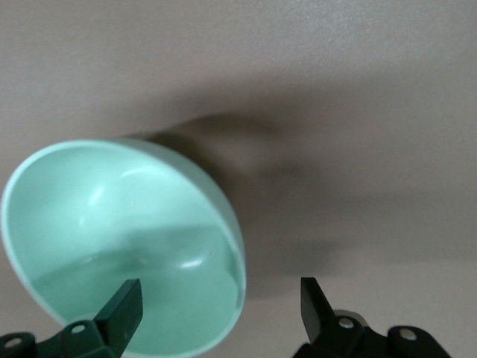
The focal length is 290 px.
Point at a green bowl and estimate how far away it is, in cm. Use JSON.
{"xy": [112, 224], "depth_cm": 20.0}
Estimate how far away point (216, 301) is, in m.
0.179
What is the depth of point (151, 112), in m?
0.174
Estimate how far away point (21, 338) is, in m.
0.099
